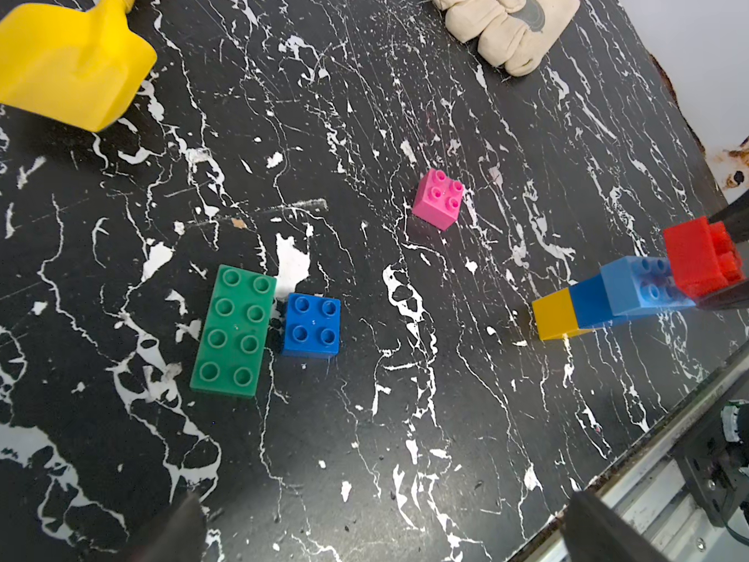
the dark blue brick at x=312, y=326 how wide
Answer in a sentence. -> Width-wise, the dark blue brick at x=312, y=326 comes in at 3.1 centimetres.
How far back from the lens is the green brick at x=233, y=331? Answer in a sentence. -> In camera coordinates, the green brick at x=233, y=331 has a depth of 19.6 centimetres.
